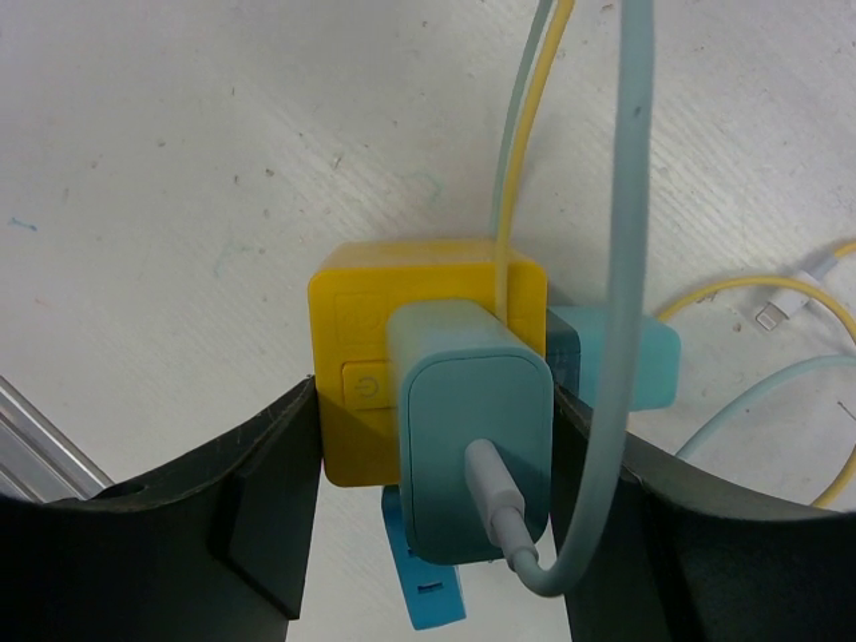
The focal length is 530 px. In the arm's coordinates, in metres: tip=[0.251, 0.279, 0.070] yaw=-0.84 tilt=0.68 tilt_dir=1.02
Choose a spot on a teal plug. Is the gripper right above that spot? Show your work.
Teal plug: at (468, 381)
Going straight down, the gripper lands at: (433, 392)
Error right in the image ≈ 0.017 m
Error up in the image ≈ 0.019 m
Image right, in the arm's axes = (cos(yaw), sin(yaw)) = (cos(-0.84), sin(-0.84)) = (0.667, -0.745)
Image up, in the arm's axes = (-sin(yaw), cos(yaw)) = (0.745, 0.667)
Move = error right · image right + error up · image up = 0.017 · (0.667, -0.745) + 0.019 · (0.745, 0.667) = (0.025, 0.000) m
New position = tip + move = (0.251, 0.279) + (0.025, 0.000) = (0.276, 0.279) m
Distance to move = √(0.025² + 0.000²) = 0.025 m
Lined up (within 0.02 m)? 0.025 ≥ 0.02, so no
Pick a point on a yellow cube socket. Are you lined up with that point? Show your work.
Yellow cube socket: at (364, 280)
Going straight down, the gripper lands at: (433, 392)
Error right in the image ≈ -0.012 m
Error up in the image ≈ 0.034 m
Image right, in the arm's axes = (cos(yaw), sin(yaw)) = (cos(-0.84), sin(-0.84)) = (0.667, -0.745)
Image up, in the arm's axes = (-sin(yaw), cos(yaw)) = (0.745, 0.667)
Move = error right · image right + error up · image up = -0.012 · (0.667, -0.745) + 0.034 · (0.745, 0.667) = (0.017, 0.032) m
New position = tip + move = (0.251, 0.279) + (0.017, 0.032) = (0.268, 0.311) m
Distance to move = √(0.017² + 0.032²) = 0.036 m
Lined up (within 0.02 m)? 0.036 ≥ 0.02, so no
